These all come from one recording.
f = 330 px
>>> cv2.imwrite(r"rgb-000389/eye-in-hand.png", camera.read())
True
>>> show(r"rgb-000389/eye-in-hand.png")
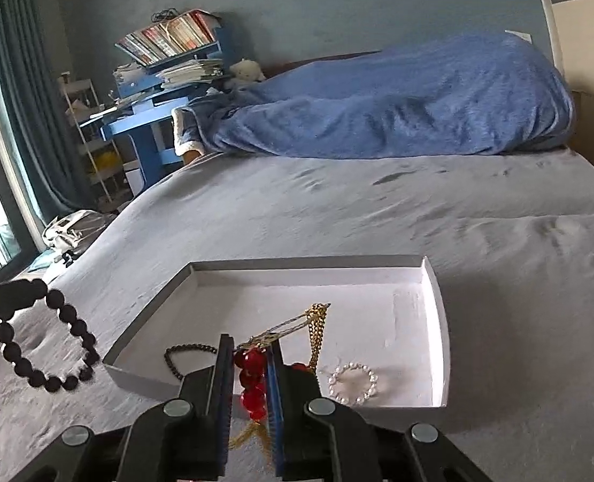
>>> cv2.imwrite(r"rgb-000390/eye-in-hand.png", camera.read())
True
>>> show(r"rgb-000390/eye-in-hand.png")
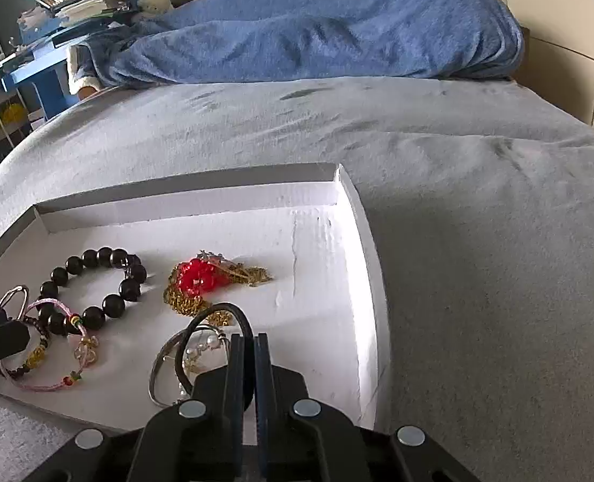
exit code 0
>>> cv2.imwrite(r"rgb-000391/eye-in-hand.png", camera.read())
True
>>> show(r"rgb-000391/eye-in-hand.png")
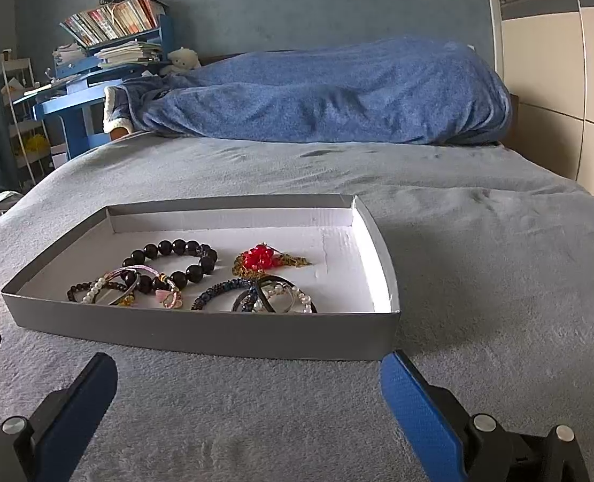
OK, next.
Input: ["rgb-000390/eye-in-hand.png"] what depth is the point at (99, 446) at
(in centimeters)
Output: It's 5.4cm away.
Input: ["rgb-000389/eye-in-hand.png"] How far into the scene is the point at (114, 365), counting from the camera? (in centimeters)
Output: Somewhere near 26.2cm.
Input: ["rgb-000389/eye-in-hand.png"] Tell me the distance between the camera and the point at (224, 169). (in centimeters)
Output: Maybe 101.2cm.
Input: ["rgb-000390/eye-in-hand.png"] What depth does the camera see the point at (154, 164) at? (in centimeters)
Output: 37.1cm from the camera.
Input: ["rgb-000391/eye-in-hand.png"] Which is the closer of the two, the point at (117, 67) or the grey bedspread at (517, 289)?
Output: I'd say the grey bedspread at (517, 289).
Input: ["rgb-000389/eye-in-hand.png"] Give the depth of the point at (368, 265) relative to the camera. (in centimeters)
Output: That's 35.5cm.
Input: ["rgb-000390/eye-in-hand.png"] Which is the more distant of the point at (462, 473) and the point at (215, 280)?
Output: The point at (215, 280) is further.
